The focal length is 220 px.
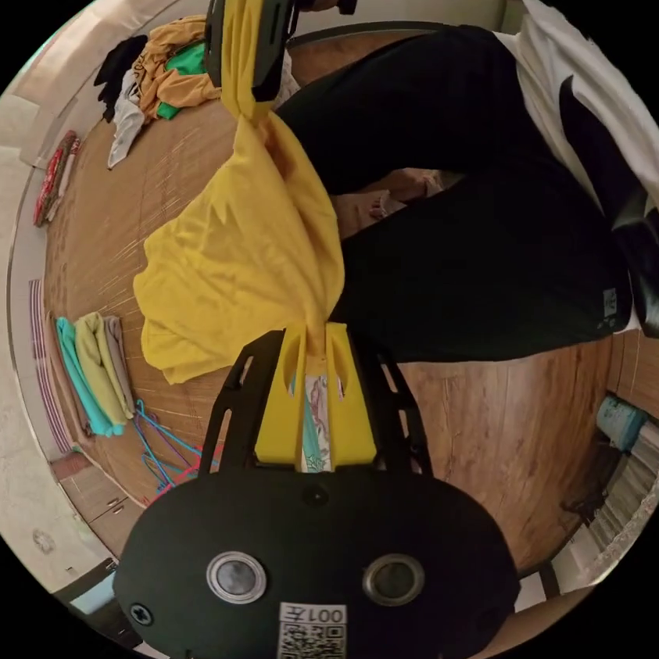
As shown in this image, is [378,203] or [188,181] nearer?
[188,181]

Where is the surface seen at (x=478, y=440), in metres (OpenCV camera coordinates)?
(0.643, 0.477, 0.754)

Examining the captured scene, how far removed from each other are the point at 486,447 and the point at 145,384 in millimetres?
1212

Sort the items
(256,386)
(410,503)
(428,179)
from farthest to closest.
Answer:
(428,179) > (256,386) > (410,503)

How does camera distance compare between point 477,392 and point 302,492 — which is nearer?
point 302,492

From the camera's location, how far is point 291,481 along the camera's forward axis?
0.05m

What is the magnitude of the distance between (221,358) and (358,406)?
0.24 metres

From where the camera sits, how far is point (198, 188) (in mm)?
258

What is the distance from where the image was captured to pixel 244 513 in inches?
1.60

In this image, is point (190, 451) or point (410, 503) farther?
point (190, 451)

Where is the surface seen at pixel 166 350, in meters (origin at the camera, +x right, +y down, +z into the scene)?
(-0.239, 0.032, 0.270)

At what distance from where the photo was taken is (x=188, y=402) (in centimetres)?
31.4

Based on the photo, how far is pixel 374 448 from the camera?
0.07 m

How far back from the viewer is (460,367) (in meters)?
0.75

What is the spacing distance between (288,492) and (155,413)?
475mm

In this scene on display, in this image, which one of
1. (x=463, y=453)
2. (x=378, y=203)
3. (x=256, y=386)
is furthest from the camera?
(x=463, y=453)

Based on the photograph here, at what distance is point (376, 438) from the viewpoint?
0.07 meters

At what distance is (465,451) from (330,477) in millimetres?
1055

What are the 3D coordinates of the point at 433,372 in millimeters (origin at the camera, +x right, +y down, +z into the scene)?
(389, 161, 768)

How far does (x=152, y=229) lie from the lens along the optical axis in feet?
0.97

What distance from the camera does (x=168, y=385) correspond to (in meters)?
0.32

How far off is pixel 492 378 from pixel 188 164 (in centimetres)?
109.0

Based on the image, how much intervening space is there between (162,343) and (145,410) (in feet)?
0.76
